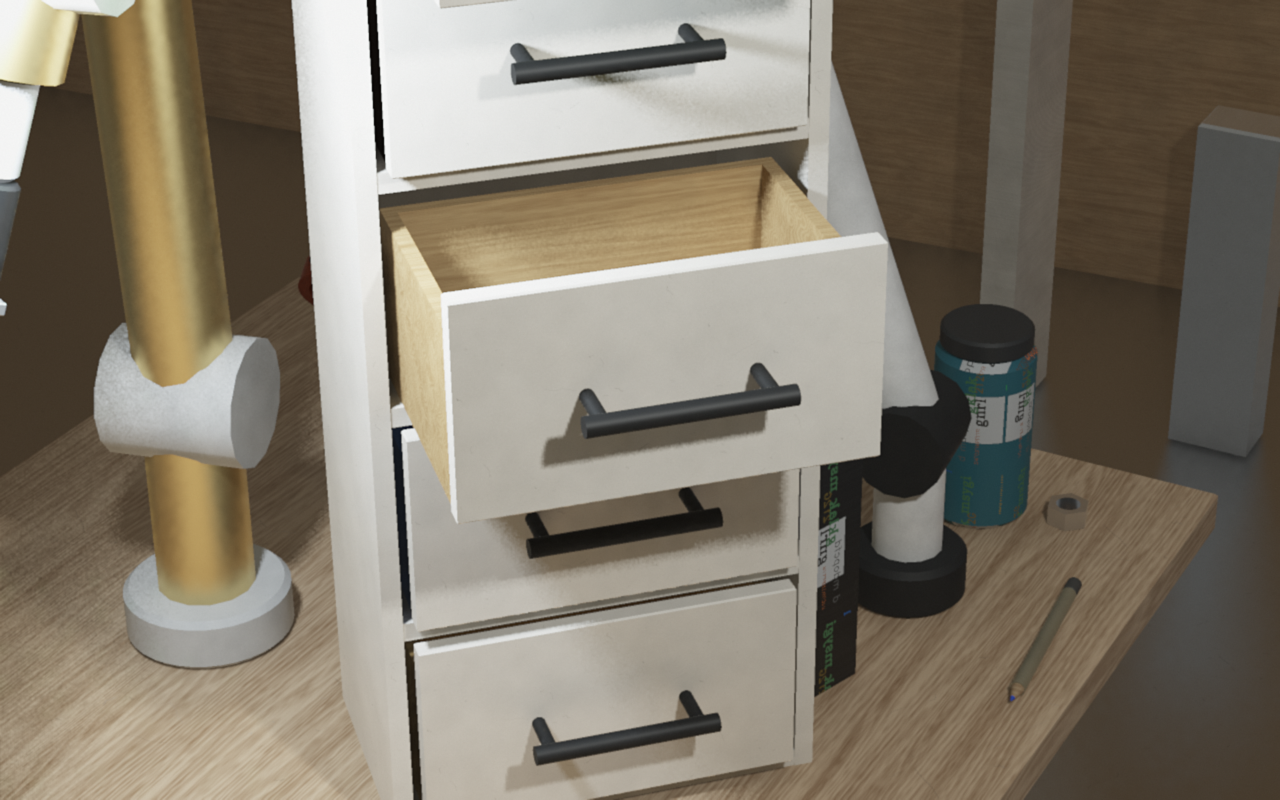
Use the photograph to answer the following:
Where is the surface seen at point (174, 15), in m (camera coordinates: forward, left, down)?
(1.521, 0.259, -0.214)

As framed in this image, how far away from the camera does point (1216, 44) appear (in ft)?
13.344

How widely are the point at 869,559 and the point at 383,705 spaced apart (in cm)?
37.4

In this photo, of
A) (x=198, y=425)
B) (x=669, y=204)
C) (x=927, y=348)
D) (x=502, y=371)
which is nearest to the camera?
(x=502, y=371)

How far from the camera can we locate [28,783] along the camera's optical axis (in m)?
1.609

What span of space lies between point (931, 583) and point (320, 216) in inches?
19.35

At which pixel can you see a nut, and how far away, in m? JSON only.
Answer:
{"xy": [1067, 512], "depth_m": 1.845}

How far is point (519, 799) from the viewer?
1.555 meters

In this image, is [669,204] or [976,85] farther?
[976,85]

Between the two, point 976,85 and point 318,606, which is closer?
point 318,606

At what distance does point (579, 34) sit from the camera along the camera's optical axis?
134.9 cm

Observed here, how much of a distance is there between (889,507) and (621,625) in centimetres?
28.0

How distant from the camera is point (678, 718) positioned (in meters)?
1.562

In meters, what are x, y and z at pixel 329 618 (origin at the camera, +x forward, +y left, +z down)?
(1.763, 0.200, 0.141)

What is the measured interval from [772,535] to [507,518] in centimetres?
15.6

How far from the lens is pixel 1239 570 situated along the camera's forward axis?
3.547 meters

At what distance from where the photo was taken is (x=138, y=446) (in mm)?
1660

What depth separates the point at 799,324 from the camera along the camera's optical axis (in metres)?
1.328
